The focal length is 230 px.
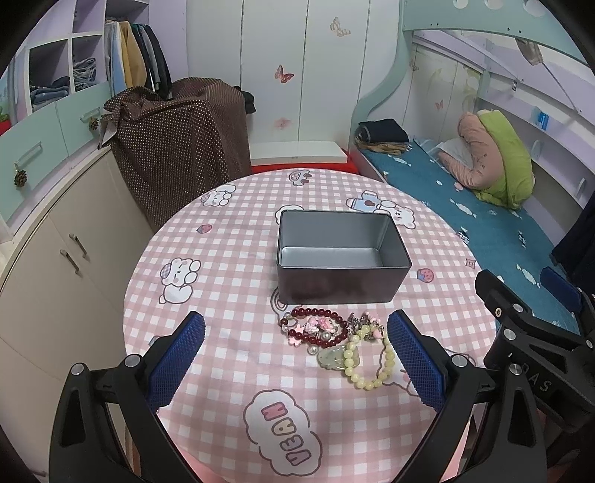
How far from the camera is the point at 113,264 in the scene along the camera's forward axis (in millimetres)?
711

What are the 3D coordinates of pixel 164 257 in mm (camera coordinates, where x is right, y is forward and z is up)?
(-209, 316, -13)

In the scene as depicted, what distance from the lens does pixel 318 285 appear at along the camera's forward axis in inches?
9.74

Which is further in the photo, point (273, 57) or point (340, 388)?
point (273, 57)

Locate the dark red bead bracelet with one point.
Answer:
[316, 327]

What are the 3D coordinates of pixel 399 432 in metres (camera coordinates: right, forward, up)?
(0.101, 0.160, -0.185)

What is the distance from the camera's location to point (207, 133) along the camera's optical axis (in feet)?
2.36

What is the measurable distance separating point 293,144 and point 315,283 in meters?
1.46

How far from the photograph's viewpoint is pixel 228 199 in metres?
0.43

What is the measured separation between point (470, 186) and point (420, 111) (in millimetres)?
762

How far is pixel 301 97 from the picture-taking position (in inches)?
51.75

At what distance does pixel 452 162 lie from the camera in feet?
3.99

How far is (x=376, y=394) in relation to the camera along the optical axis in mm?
194

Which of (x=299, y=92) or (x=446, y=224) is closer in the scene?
(x=446, y=224)

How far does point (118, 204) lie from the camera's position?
745 mm

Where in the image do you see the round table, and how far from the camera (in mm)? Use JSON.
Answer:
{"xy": [231, 282], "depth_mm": 292}

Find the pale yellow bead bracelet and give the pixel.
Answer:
(367, 364)

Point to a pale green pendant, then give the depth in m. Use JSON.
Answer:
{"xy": [334, 358], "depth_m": 0.221}

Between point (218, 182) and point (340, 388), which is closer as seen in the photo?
point (340, 388)

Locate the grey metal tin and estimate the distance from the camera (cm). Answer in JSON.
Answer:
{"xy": [342, 256], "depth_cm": 32.7}

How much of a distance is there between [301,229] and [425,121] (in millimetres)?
1826

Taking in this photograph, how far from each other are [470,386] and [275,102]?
5.432ft
